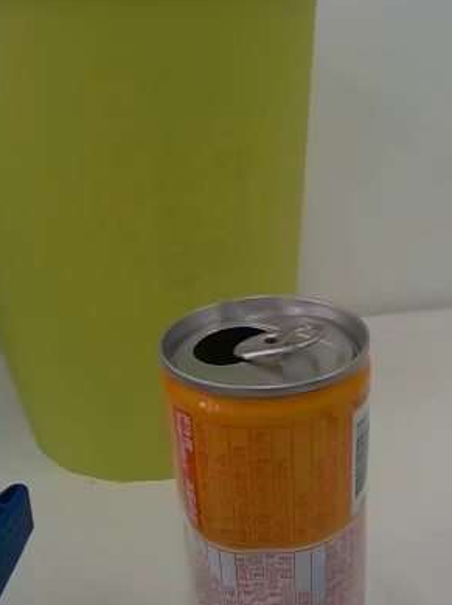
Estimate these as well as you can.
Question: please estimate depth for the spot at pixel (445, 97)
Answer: ~42.4 cm.

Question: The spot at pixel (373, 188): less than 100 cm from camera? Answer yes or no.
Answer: Yes.

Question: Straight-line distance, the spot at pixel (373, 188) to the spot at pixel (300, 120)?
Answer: ~18.0 cm.

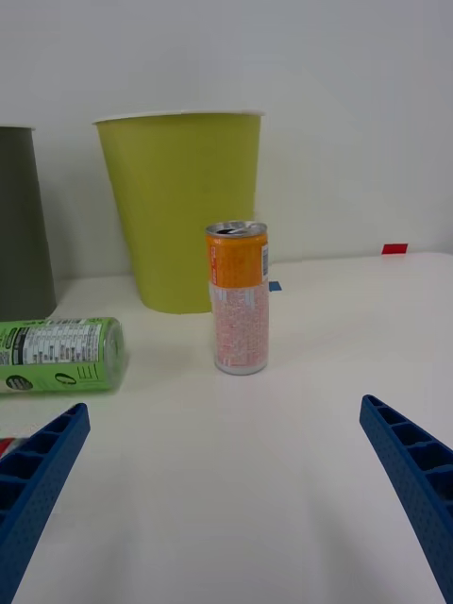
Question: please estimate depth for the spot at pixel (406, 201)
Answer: ~62.0 cm.

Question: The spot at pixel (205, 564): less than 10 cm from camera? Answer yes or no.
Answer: No.

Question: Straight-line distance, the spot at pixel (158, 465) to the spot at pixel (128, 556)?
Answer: ~6.1 cm.

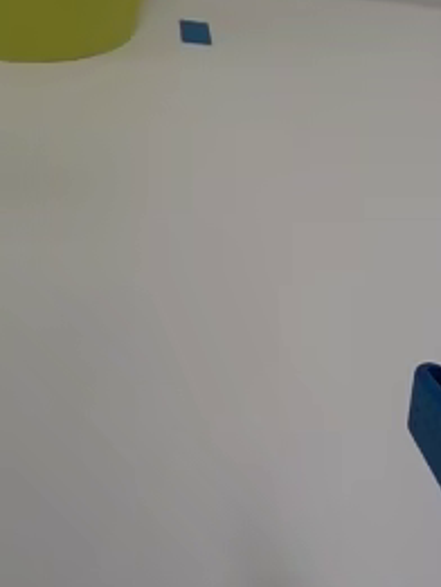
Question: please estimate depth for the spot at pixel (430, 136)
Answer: ~47.8 cm.

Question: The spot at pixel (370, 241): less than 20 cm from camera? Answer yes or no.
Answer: No.

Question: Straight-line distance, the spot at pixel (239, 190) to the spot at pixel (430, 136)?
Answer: ~13.4 cm.

